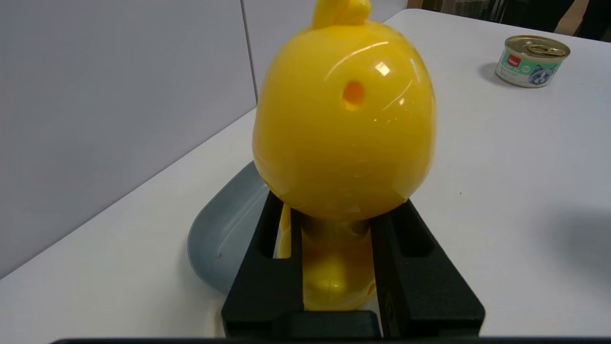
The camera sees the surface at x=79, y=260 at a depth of 22.7 centimeters.
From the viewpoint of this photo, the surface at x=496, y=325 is 18.0 centimeters away.
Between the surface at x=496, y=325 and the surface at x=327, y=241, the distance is 14.7 centimeters.
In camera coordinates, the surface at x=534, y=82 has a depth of 35.4 centimeters.
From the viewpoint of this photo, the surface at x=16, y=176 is 20.1 centimeters away.
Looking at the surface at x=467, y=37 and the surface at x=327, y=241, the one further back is the surface at x=467, y=37.
